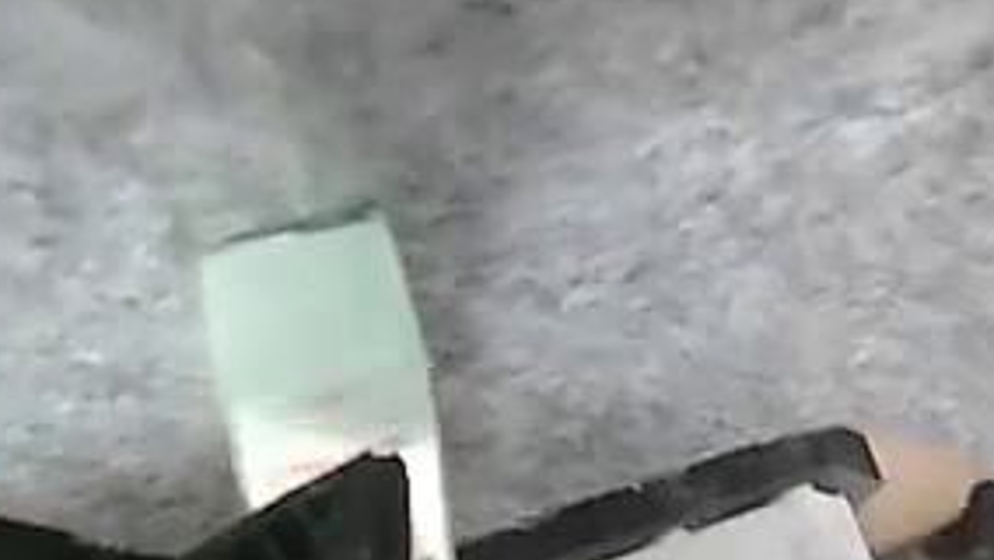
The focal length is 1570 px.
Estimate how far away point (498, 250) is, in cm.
13.5
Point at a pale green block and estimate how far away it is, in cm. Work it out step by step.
Location: (320, 362)
Endpoints: (229, 439), (433, 405)
Size in pixels = sqrt((433 - 229)^2 + (439 - 405)^2) = 207 px
Physical size ≈ 1.7 cm
Depth = focal length * physical size / size in pixels = 1570 * 1.7 / 207 = 12.9 cm
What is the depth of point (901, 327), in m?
0.163
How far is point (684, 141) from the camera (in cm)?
12.9
